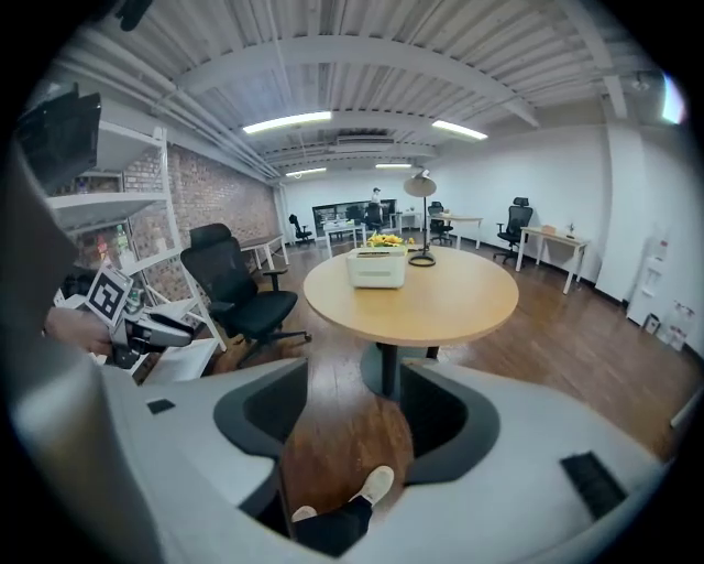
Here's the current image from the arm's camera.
Q1. Work out how far the surface at [374, 362] is from the camera's viewpoint. I need it in feet. Round it. Format: JSON
A1. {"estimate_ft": 4}

Q2. Estimate the distance between the camera and the surface at [245, 143]. I need it in feet. Round it. Format: JSON
A2. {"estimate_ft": 8}

Q3. Estimate how far from the lens the surface at [323, 297] is. I need it in feet. Round it. Format: JSON
A3. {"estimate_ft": 2}

Q4. The surface at [241, 188] — depth (feet)? Round it. Format: JSON
A4. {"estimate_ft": 10}

Q5. Am I right that the surface at [399, 266] is closer to the camera than the surface at [259, 277], or not? Format: JSON
A5. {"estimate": true}

Q6. Depth estimate for the surface at [240, 280], please. I need it in feet. Round it. Format: JSON
A6. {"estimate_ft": 4}

Q7. From the surface at [374, 362], how far is the surface at [259, 277] (feet)? Round it. Format: JSON
A7. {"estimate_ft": 10}

